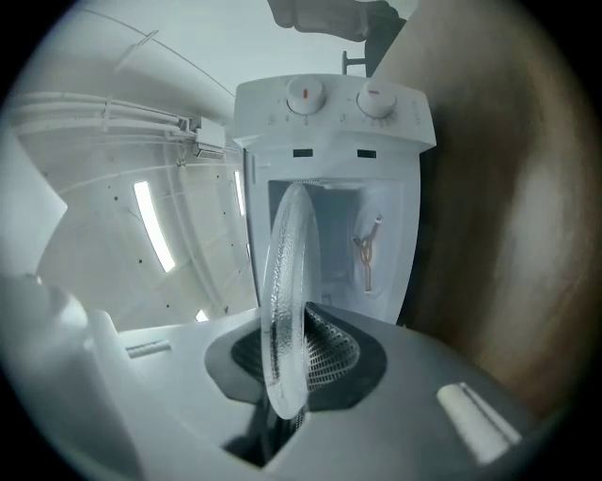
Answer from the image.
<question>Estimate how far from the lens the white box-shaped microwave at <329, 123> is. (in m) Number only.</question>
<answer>0.124</answer>
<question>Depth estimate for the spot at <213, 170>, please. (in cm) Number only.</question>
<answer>332.2</answer>
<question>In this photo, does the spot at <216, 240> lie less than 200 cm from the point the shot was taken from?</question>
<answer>No.</answer>
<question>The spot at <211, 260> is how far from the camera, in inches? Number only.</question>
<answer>135.1</answer>
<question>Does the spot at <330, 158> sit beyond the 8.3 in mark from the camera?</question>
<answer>No.</answer>
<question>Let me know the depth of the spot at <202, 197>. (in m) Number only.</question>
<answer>3.032</answer>
